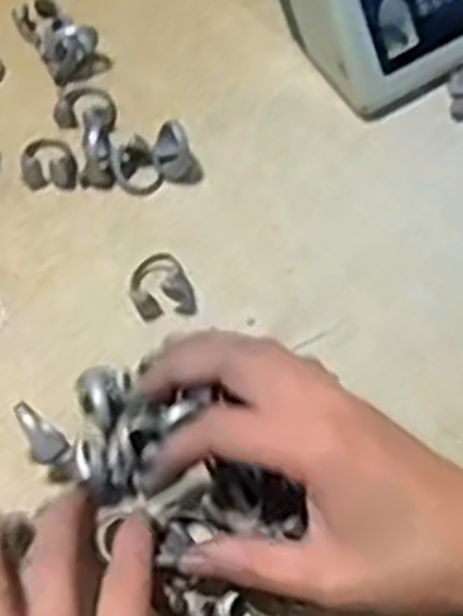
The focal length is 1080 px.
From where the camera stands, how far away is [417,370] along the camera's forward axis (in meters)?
0.44

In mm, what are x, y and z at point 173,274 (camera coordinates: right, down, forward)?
(-24, -13, 433)

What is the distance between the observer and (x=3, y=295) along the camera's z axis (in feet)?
1.46

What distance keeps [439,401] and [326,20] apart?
17.4 centimetres

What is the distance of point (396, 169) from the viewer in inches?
19.03

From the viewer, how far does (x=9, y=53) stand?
49.9 centimetres

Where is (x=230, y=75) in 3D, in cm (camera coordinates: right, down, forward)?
(-0.1, -10.6, 50.2)

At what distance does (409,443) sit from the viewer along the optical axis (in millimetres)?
365

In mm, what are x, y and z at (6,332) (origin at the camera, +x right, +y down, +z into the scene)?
(-92, 10, 438)

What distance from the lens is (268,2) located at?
522mm

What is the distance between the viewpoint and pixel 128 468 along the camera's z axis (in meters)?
0.39

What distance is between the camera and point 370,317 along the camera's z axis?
447 millimetres

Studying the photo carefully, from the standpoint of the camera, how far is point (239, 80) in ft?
1.64
